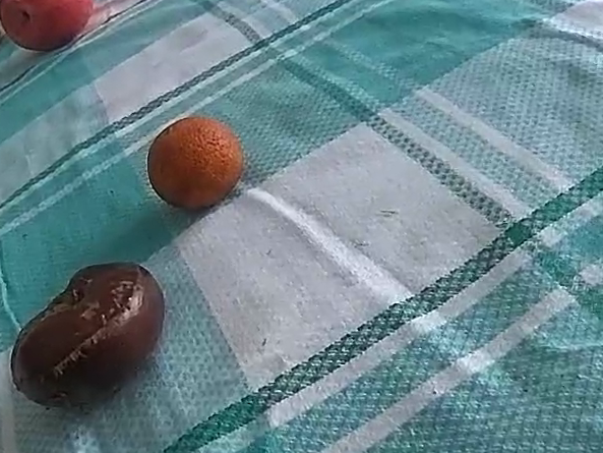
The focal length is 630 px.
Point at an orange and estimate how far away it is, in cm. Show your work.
Position in the image: (196, 161)
Edges: (157, 195), (232, 131)
Span in the image = √((232 - 157)² + (195 - 131)²) = 99 px
True span ≈ 3.2 cm
Depth = focal length · true span / span in the image = 630 · 3.2 / 99 = 20.4 cm
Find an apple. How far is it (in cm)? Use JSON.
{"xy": [46, 3], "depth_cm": 35.3}
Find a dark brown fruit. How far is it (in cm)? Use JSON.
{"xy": [89, 334], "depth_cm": 15.0}
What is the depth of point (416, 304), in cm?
15.3
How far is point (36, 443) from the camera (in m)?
0.164
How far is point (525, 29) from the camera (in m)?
0.214
